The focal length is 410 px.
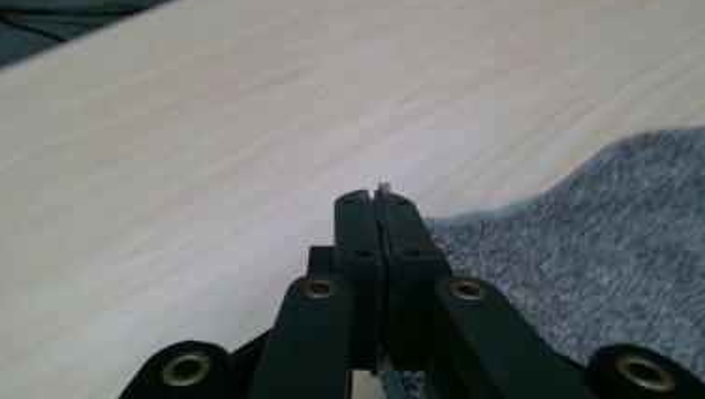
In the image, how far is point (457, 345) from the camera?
2.57 inches

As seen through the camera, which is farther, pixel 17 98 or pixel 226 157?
pixel 17 98

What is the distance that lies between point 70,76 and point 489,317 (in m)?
0.30

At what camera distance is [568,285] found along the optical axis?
0.20 m

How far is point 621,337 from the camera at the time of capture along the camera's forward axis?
0.608ft

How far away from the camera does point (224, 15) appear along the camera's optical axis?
28.9 centimetres

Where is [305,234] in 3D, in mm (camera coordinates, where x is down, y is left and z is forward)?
(18, 25, 210)

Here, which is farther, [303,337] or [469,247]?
[469,247]

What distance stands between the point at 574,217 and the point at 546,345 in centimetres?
17.4

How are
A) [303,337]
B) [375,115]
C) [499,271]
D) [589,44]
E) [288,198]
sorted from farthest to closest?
[589,44] → [375,115] → [288,198] → [499,271] → [303,337]

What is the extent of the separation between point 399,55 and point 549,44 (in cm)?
10.0

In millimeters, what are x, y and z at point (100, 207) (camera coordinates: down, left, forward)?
(5, 139, 217)

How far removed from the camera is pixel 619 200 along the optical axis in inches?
8.59

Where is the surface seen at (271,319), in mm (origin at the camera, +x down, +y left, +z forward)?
(56, 38, 190)

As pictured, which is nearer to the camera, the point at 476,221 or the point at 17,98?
the point at 476,221

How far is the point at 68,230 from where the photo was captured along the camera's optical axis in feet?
0.69

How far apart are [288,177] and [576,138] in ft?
0.54

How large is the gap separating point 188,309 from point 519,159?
192 millimetres

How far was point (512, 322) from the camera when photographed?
67mm

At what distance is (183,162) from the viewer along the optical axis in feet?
0.76

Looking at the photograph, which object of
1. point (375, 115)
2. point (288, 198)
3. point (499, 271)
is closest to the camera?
point (499, 271)

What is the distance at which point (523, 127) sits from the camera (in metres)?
0.24

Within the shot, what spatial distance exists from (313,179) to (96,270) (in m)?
0.12
